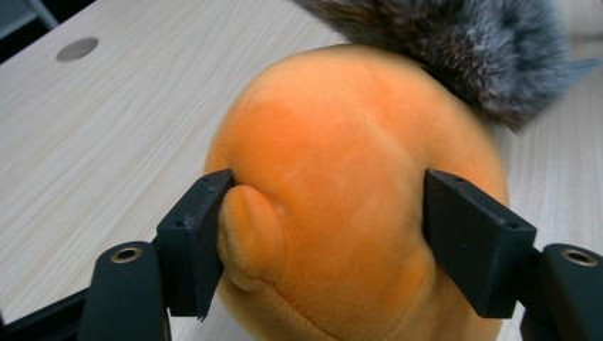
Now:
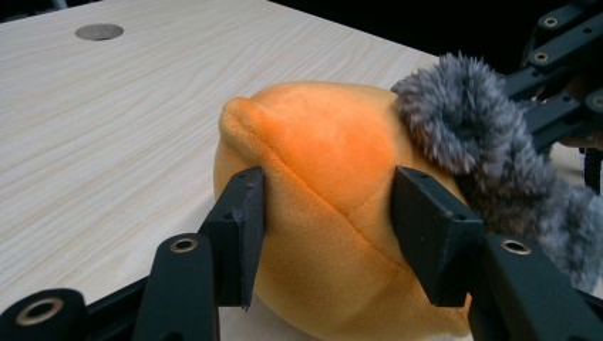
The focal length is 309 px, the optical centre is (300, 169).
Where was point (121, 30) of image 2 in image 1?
[96, 41]
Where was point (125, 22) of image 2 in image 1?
[100, 30]
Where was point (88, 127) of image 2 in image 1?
[88, 145]
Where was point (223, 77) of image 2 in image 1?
[200, 57]
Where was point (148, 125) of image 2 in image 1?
[139, 128]
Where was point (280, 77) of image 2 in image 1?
[257, 39]
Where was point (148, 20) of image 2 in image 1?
[119, 22]
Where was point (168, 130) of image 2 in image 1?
[158, 127]
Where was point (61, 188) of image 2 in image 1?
[77, 208]
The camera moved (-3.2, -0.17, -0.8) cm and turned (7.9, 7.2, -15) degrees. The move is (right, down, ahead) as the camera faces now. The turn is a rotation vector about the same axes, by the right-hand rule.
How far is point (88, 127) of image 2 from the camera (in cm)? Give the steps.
Same point in image 1: (88, 145)
Lens distortion: small
With the camera's turn undone = (88, 145) rotated by (-7.9, -7.2, 15) degrees = (39, 123)
Shift in x = 39 - 88 = -49 px
Pixels from centre = 39 - 300 = -261 px
Depth = (focal length × move right - pixels from centre × move ahead) / shift = (309 × (-3.2) - (-261) × (-0.8)) / (-49) = (-988.8 - 208.8) / (-49) = -1197.6 / (-49) = 24.4 cm
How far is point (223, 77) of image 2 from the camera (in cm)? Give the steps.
Same point in image 1: (200, 57)
Lens distortion: small
With the camera's turn undone = (200, 57) rotated by (-7.9, -7.2, 15) degrees = (189, 72)
Shift in x = 189 - 223 = -34 px
Pixels from centre = 189 - 300 = -111 px
Depth = (focal length × move right - pixels from centre × move ahead) / shift = (309 × (-3.2) - (-111) × (-0.8)) / (-34) = (-988.8 - 88.8) / (-34) = -1077.6 / (-34) = 31.7 cm
